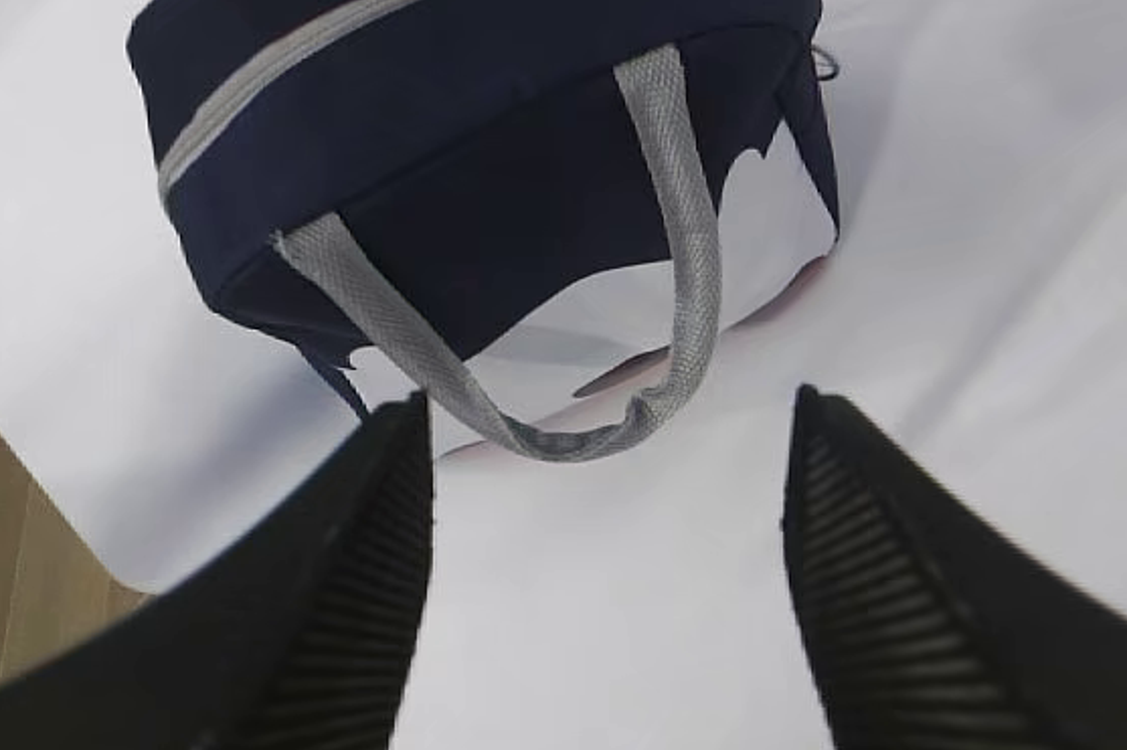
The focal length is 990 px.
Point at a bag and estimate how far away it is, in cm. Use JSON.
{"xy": [462, 96], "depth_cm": 28.2}
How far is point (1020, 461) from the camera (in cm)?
42.1
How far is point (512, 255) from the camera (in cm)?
32.3
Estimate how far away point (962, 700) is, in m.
0.068
